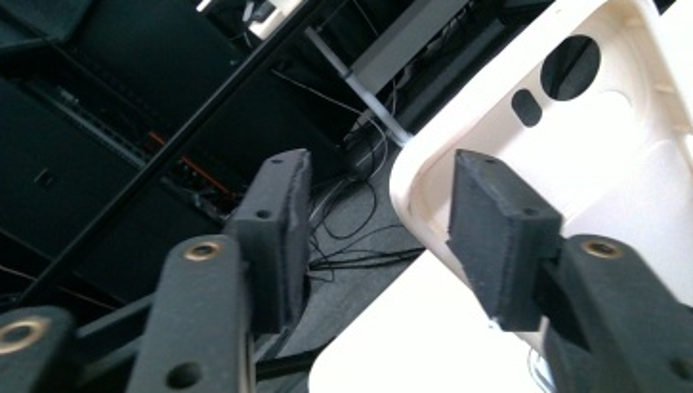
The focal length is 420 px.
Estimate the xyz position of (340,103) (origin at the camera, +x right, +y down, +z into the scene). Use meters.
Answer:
(-0.024, -0.388, 1.726)

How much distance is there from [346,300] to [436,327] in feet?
3.584

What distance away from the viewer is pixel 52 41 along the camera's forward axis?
130.8cm

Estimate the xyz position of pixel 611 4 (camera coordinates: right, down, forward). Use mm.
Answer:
(64, -46, 97)

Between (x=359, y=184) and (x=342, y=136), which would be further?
(x=342, y=136)

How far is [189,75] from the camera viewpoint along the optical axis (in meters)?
1.389

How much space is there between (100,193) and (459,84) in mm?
1294

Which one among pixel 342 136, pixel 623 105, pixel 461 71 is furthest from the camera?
pixel 342 136

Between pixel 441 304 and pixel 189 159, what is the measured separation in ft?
4.898

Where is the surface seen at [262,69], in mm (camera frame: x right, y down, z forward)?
(-168, -255, 828)

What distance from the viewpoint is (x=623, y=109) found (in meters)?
0.118

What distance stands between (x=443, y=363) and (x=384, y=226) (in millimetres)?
1183

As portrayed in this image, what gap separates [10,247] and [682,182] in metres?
1.212

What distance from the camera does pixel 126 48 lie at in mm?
1344

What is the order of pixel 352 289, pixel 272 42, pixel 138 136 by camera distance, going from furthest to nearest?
pixel 138 136 → pixel 352 289 → pixel 272 42

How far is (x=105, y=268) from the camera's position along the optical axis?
106.0cm

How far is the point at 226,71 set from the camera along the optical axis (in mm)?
1360

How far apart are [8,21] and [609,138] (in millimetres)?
1684

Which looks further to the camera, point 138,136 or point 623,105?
point 138,136

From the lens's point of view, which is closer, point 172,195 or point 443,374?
point 443,374

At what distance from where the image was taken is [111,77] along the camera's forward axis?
142.0 cm

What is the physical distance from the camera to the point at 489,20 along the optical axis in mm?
1772

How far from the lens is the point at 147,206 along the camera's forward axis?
3.781 feet
